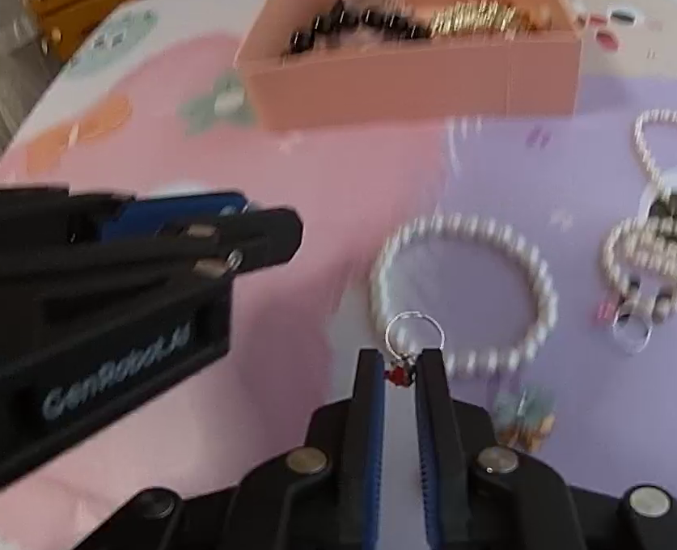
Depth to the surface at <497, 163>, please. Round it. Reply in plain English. Its depth is about 0.22 m.
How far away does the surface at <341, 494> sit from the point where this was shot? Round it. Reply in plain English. The camera is 0.08 m from the surface at <341, 494>.
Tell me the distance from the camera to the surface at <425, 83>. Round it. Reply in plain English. 0.23 m.
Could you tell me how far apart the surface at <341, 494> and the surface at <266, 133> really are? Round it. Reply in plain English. It comes to 0.23 m.
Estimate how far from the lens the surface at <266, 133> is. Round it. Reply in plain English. 0.27 m from the camera.
